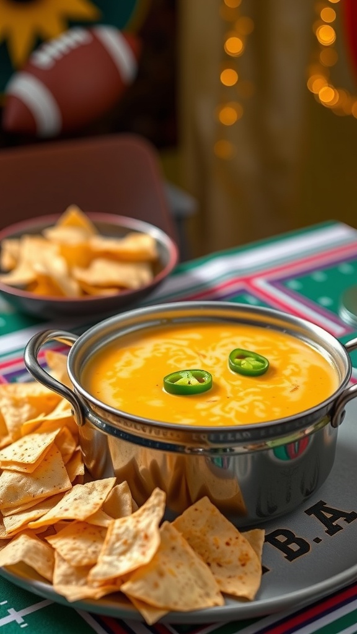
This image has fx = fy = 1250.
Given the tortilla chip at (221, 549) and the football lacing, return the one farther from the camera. the football lacing
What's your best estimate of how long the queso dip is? 6.4 in
